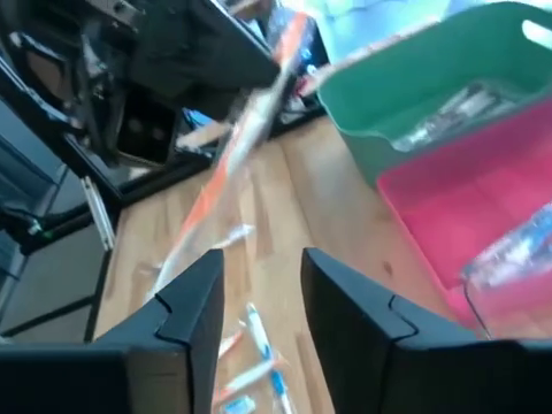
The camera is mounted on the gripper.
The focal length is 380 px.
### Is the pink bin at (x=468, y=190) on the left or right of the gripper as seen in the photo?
right

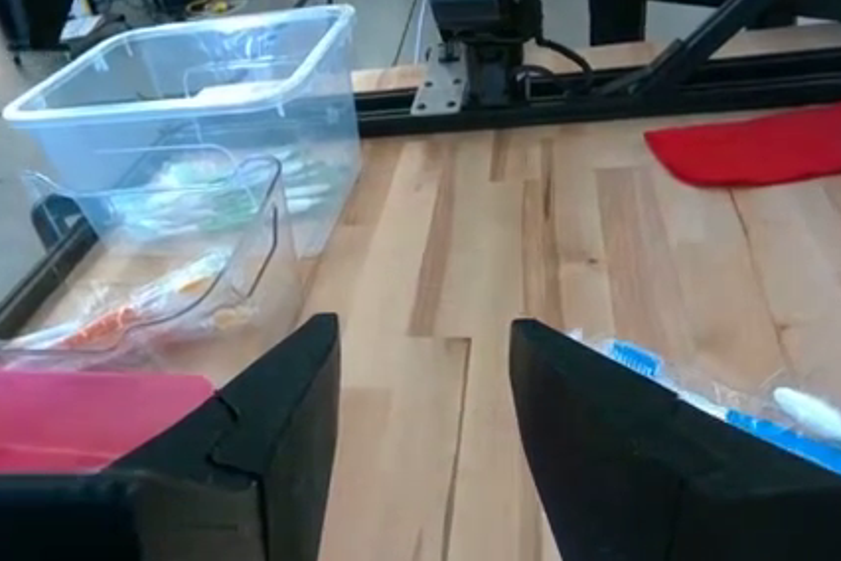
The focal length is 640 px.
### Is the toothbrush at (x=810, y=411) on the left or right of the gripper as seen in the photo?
right

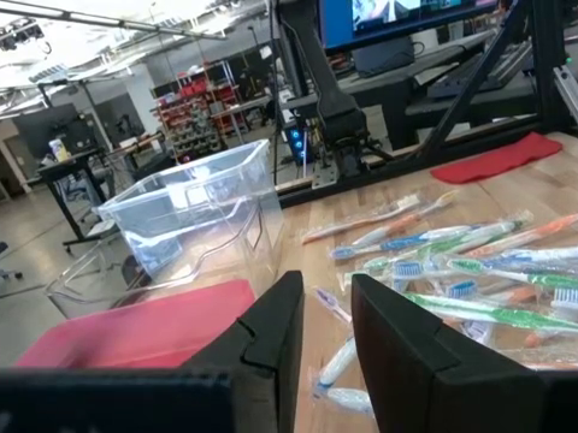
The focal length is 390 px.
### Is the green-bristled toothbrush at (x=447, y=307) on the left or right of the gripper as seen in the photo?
right

